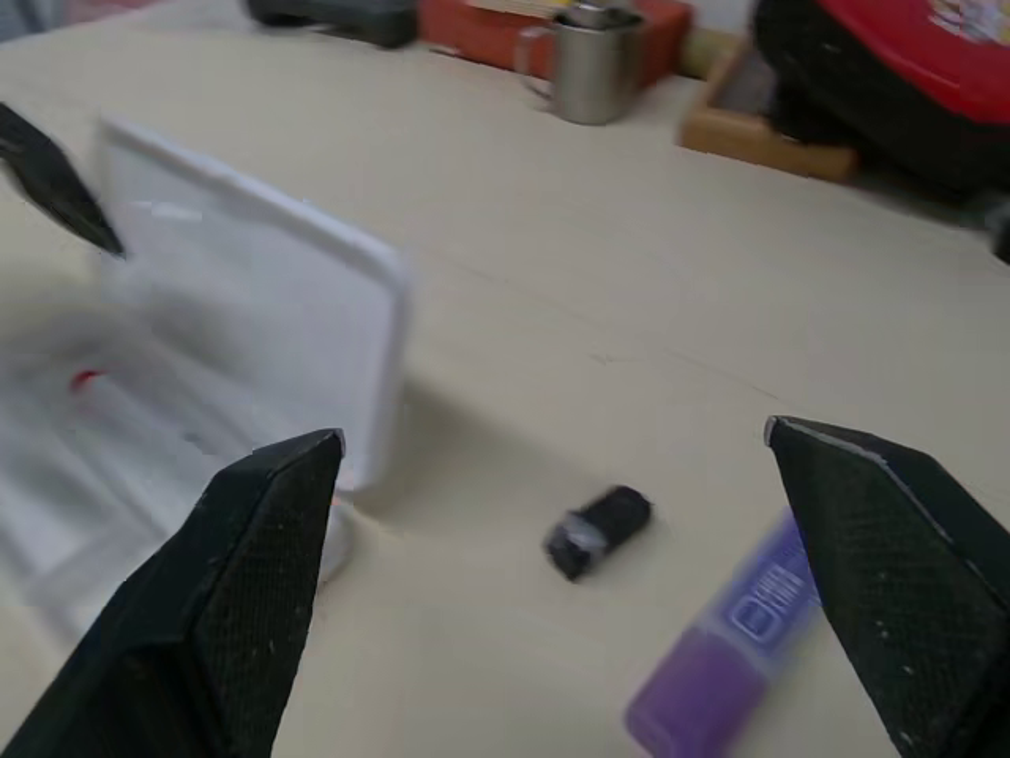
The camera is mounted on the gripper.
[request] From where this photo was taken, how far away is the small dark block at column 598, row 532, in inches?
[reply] 8.6 in
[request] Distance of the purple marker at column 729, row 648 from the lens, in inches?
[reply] 7.4 in
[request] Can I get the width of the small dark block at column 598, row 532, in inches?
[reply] 0.8 in
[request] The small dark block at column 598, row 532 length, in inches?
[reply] 1.7 in
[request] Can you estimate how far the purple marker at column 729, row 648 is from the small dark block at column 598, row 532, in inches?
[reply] 2.1 in
